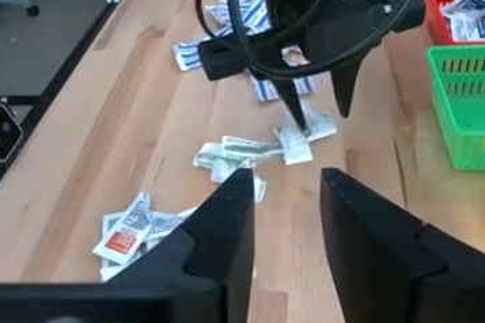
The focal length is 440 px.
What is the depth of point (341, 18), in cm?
29.1
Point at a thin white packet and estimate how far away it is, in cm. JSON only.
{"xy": [122, 240], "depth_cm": 34.1}
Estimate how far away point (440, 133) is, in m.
0.397
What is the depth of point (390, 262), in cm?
6.7
